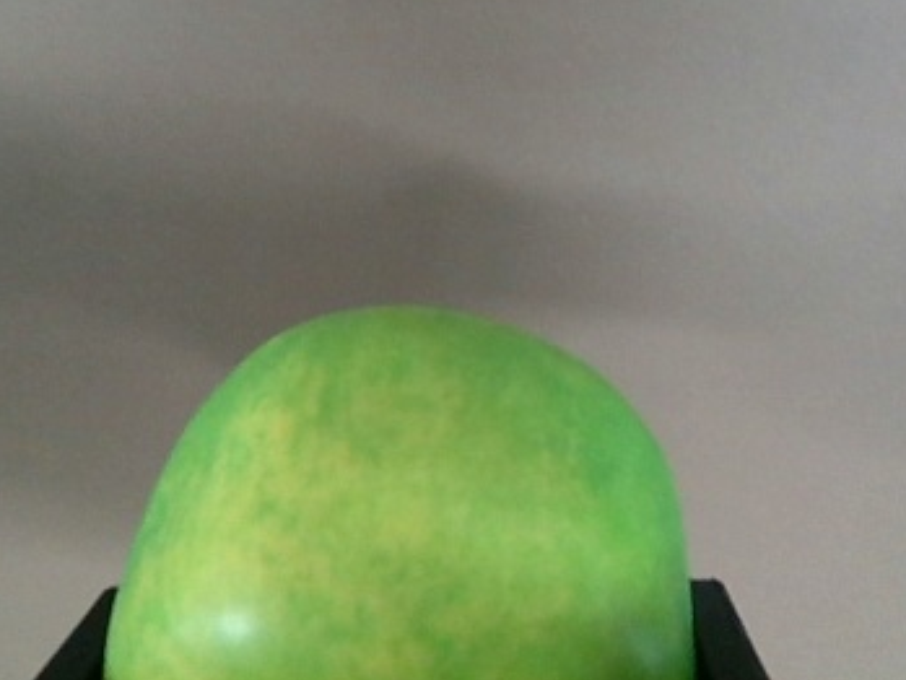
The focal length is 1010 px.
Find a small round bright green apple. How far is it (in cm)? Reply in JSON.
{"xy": [403, 642], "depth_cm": 10.3}
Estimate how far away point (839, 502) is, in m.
0.313
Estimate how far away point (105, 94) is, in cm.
27.1
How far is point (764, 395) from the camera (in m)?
0.298
